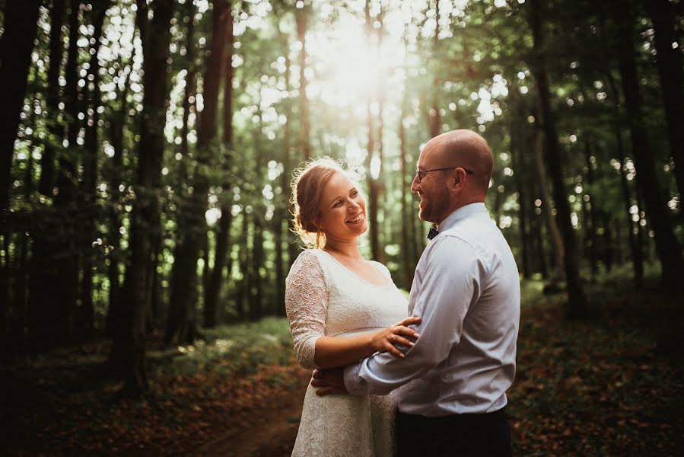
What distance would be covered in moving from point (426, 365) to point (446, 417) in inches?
13.6

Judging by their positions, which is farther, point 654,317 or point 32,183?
point 32,183

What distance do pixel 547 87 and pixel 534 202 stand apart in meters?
16.6

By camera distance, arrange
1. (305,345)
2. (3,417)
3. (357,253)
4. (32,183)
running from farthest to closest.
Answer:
(32,183) > (3,417) > (357,253) > (305,345)

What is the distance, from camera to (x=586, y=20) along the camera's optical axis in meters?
11.9

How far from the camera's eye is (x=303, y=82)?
1822cm

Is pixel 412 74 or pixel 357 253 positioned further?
pixel 412 74

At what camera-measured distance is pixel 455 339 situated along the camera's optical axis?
5.90 feet

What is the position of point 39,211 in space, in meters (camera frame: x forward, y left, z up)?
(6.03, 4.44, 0.25)

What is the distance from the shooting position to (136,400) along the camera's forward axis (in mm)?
7980

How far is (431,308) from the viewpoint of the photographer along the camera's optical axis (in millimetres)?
1776

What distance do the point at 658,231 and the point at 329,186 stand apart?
1377 centimetres

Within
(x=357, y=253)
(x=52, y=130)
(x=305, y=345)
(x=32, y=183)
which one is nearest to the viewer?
(x=305, y=345)

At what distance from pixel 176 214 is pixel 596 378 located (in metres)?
8.67

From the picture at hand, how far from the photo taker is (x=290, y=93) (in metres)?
21.6

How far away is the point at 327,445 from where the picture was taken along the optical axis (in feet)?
7.29

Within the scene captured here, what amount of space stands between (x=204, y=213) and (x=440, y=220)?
32.2ft

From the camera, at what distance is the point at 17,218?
5.61 m

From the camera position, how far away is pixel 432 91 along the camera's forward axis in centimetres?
1273

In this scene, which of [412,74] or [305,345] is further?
[412,74]

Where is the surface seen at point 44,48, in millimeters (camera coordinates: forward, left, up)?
(9977, 7227, 4371)

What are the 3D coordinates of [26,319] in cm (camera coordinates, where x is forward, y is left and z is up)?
(1487, 1143, -329)

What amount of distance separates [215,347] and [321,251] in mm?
12036
